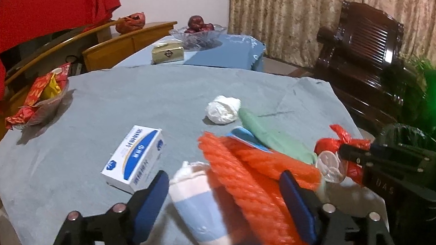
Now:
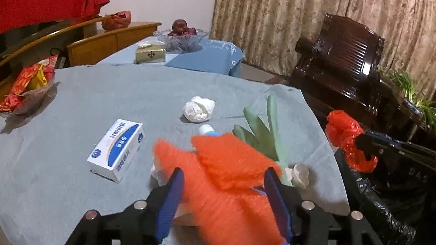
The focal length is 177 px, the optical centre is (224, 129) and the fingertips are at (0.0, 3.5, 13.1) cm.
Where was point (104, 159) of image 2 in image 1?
[120, 172]
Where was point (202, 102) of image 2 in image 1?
[226, 102]
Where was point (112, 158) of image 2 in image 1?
[128, 170]
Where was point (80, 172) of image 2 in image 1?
[96, 186]
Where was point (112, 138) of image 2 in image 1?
[128, 147]
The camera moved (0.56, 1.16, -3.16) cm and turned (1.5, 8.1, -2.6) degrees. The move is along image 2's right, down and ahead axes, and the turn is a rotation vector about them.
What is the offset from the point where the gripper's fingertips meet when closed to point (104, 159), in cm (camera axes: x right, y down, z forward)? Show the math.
In image 1: (120, 172)
Lens distortion: too large to triangulate
Depth by eye ≈ 20.6 cm
Right of the camera ≈ -17.0 cm
Down from the camera ≈ 4.4 cm
From the fingertips = (right, down, depth) - fingertips = (-17.0, 4.4, 20.6) - (0.0, 3.5, 13.1) = (-17.0, 0.9, 7.5) cm
Would closing now pinch that exact spot? no
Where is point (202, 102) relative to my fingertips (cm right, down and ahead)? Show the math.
In image 1: (226, 102)
Lens distortion: small
With the camera's turn undone = (226, 102) rotated by (-1.5, -8.1, 2.6) degrees = (202, 106)
Disparity in y = 106 - 102 = 4 px, too small to triangulate
Depth by eye ≈ 32.5 cm
Right of the camera ≈ -4.2 cm
Down from the camera ≈ -4.9 cm
From the fingertips = (right, down, depth) - fingertips = (-4.2, -4.9, 32.5) - (0.0, 3.5, 13.1) = (-4.2, -8.4, 19.4) cm
Would closing now pinch that exact spot? no
